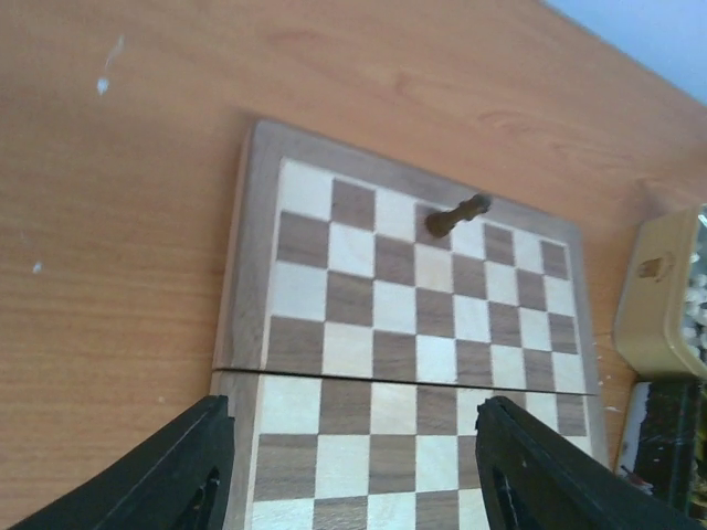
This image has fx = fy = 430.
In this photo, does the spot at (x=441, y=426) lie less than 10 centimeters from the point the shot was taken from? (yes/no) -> No.
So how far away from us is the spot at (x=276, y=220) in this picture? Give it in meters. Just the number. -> 0.239
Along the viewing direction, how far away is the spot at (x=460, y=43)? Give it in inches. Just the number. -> 15.8
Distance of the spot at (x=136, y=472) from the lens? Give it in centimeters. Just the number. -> 6.2
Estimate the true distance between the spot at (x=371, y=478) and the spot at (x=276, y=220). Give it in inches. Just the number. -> 5.8
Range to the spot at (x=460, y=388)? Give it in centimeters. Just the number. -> 27.0
